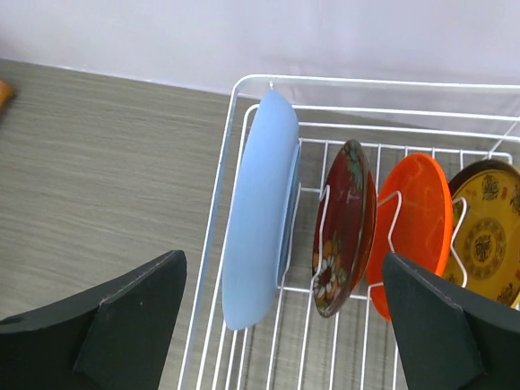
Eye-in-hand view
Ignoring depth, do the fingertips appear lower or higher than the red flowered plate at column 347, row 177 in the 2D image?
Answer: Lower
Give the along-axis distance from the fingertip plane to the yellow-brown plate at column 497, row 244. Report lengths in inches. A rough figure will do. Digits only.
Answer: 3
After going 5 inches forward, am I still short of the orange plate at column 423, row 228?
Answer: No
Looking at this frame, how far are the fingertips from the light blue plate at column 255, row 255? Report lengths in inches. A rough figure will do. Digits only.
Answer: 3
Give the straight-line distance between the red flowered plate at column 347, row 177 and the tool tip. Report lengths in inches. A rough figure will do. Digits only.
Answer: 6
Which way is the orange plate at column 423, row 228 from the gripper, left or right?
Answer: right
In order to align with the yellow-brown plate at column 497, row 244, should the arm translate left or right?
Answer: right
